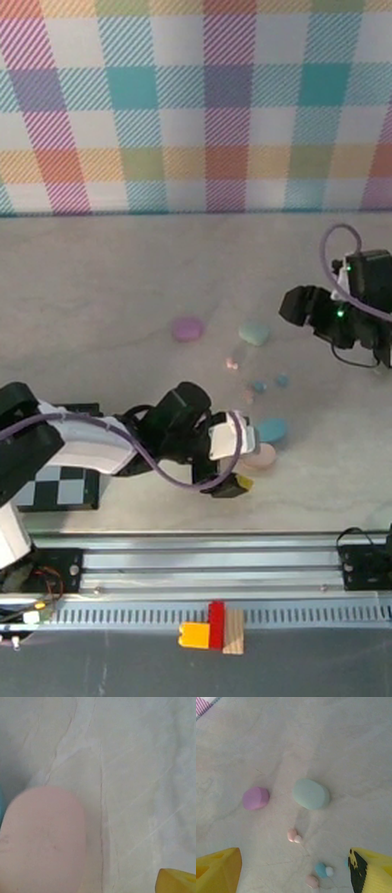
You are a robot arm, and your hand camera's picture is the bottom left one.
The camera is separated from the pink case at (40, 849) by four inches.
In this photo, of the spot at (42, 765) and the spot at (9, 836), the one closer to the camera is the spot at (9, 836).
The depth of the spot at (187, 856) is five inches.
